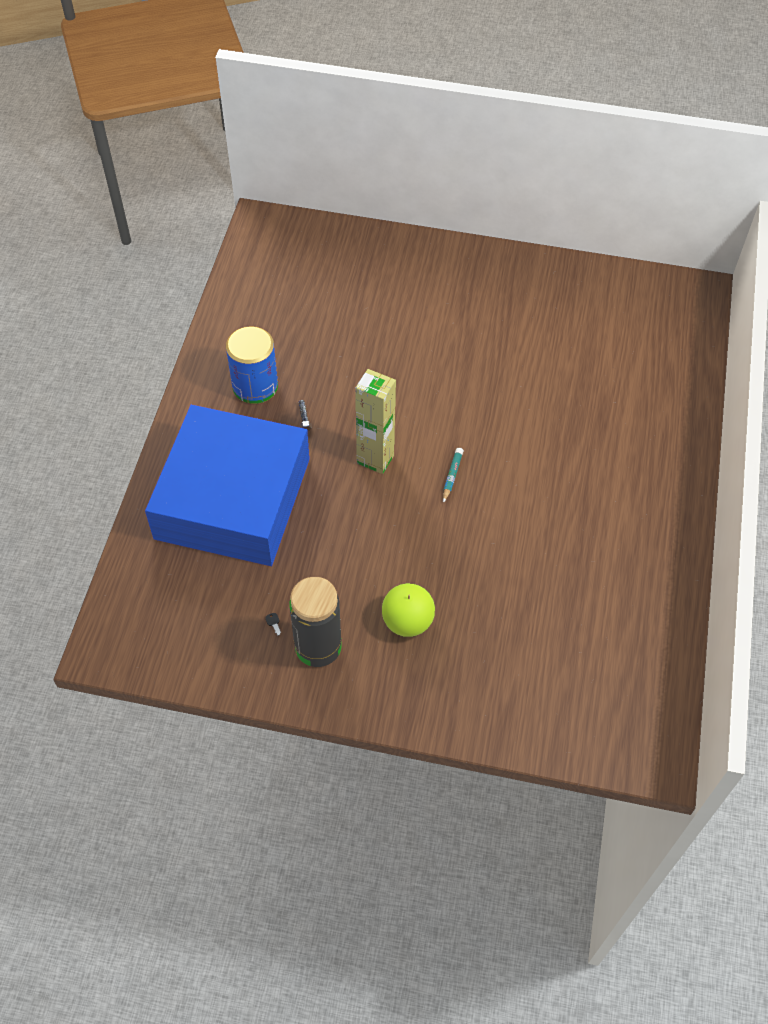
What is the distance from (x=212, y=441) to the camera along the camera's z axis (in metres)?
1.781

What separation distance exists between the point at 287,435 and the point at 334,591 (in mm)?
322

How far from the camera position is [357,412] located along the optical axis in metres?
1.745

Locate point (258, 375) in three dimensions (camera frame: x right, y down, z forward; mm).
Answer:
(-195, -213, 1858)

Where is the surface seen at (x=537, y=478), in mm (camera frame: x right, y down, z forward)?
(238, -52, 1848)

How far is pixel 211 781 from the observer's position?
8.321ft

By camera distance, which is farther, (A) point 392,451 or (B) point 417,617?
(A) point 392,451

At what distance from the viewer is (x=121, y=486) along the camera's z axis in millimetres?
2933

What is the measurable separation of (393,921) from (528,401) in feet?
3.669

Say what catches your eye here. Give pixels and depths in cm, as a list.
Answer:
- marker [452, 472]: 183.8 cm
- can [252, 365]: 183.4 cm

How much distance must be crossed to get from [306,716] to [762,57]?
3.094 m

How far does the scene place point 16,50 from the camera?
12.521 ft

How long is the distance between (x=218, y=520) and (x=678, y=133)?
0.933 meters

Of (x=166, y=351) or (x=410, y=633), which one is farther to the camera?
(x=166, y=351)

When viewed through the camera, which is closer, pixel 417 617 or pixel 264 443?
pixel 417 617

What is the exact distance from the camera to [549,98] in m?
1.873

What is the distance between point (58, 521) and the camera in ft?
9.442

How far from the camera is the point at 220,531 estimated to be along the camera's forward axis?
1.710m
